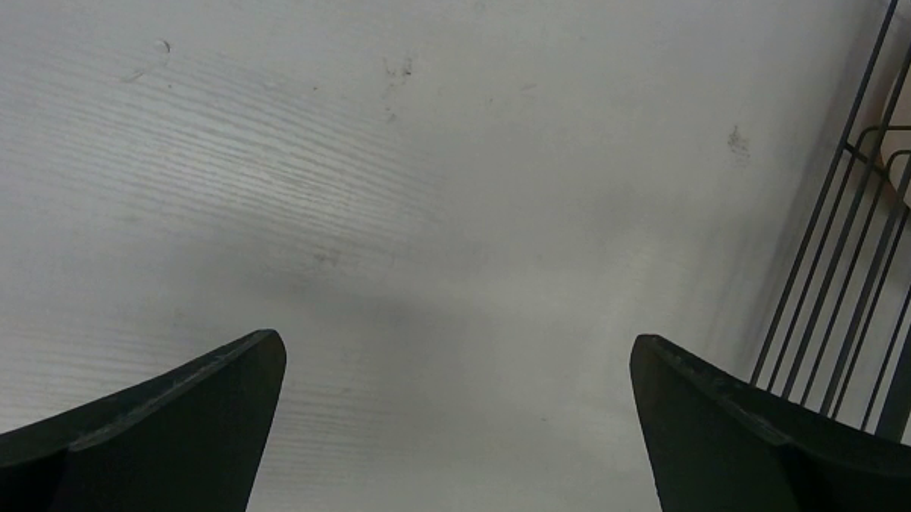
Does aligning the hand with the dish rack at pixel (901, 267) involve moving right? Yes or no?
Yes
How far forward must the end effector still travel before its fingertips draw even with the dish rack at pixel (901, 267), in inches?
6.7 inches
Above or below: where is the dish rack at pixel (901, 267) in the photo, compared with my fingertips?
Above
